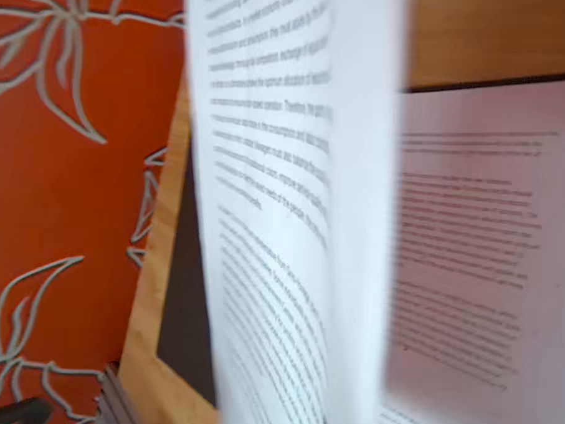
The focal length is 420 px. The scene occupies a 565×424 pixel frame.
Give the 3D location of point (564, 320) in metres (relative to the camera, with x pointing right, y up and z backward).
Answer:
(0.153, -0.055, -0.210)

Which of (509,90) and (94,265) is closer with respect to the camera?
(509,90)

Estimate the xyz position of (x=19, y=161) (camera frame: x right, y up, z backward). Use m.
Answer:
(-0.337, 0.062, -0.590)

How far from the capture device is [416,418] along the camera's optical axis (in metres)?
0.27

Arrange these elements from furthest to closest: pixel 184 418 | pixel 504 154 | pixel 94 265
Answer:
pixel 94 265
pixel 184 418
pixel 504 154

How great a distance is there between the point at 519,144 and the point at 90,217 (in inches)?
23.47

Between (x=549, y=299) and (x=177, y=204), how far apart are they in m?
0.47

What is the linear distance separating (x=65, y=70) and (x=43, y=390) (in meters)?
0.44

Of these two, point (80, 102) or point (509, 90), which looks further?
point (80, 102)

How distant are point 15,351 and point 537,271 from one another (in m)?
0.69

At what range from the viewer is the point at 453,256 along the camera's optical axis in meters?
0.26

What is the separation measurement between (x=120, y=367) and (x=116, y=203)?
234 mm

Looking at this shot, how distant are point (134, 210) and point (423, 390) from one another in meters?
0.54

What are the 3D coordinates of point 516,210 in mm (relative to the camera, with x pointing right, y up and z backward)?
(140, 1, -235)

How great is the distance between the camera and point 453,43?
0.28 metres

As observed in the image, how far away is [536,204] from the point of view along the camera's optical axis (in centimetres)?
22.7

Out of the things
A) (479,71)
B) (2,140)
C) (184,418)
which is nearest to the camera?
(479,71)

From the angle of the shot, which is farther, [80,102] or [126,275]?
[126,275]

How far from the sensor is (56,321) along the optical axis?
665mm

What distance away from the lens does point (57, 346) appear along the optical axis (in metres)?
0.68

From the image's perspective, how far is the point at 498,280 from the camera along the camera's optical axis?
0.787ft

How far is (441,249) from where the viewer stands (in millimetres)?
271

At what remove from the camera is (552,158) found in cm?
22.3
